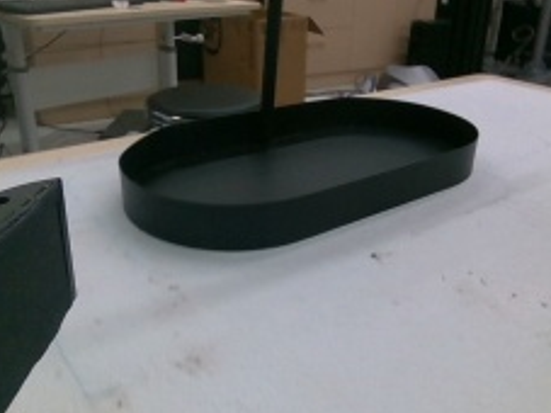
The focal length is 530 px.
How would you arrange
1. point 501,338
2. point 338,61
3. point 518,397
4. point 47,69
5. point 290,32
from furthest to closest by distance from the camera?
1. point 338,61
2. point 290,32
3. point 47,69
4. point 501,338
5. point 518,397

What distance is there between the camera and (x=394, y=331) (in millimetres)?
246

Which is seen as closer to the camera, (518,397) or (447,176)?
(518,397)

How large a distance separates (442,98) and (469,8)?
1296 millimetres

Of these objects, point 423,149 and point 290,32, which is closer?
point 423,149

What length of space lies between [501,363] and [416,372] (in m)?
0.04

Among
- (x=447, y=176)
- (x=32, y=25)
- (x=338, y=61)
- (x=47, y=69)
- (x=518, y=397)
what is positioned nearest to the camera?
(x=518, y=397)

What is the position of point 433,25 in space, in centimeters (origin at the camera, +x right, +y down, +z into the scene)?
(90.4, -103.8, 296.2)

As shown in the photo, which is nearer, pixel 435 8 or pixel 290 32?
pixel 290 32

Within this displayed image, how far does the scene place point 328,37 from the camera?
2.87 meters

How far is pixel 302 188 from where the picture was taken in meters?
0.38

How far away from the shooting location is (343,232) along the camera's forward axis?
1.076 feet

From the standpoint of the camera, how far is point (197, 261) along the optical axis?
11.61 inches

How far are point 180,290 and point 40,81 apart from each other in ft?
5.83

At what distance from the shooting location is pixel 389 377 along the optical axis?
0.724ft

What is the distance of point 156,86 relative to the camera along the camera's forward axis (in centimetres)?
207.1

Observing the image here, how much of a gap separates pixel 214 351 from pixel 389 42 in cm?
317.7

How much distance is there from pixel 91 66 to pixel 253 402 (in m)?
1.90

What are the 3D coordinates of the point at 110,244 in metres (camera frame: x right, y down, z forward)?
(-0.096, 0.022, 0.308)

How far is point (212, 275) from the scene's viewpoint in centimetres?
28.3

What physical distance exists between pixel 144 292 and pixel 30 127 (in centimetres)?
164.7

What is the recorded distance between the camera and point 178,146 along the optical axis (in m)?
0.41

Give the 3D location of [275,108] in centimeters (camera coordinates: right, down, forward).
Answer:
(0.0, -8.7, 46.1)
